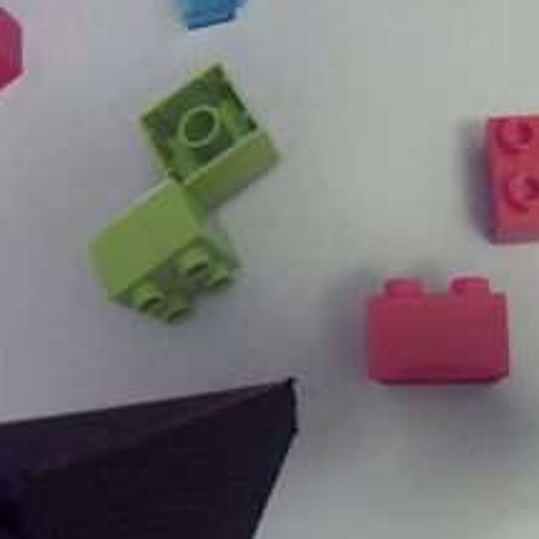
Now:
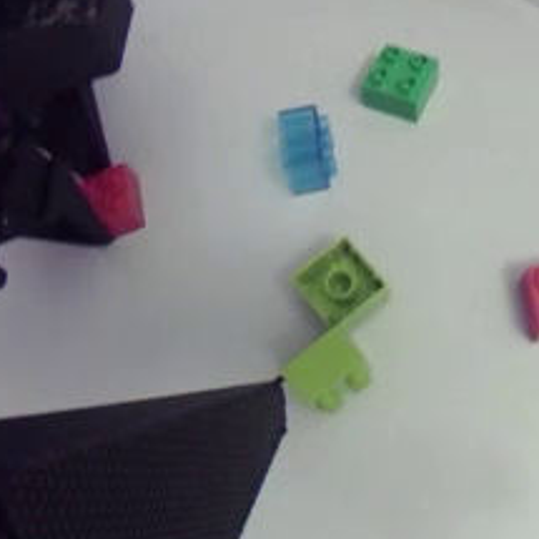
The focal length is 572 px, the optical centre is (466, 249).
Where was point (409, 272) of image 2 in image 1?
[321, 128]
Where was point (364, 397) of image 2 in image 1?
[231, 305]
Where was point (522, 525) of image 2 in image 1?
[447, 538]
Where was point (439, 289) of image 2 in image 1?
[358, 153]
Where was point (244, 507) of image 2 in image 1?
on the gripper
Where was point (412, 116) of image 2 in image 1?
out of view
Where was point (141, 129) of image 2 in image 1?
out of view
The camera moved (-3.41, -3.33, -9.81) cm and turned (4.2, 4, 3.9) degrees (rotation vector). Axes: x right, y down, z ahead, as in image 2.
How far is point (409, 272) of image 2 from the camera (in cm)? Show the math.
In image 1: (321, 128)
Lens distortion: too large to triangulate
Estimated depth ~ 27.1 cm
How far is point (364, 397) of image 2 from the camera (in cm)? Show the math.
In image 1: (231, 305)
Lens distortion: too large to triangulate
Estimated depth ~ 24.9 cm
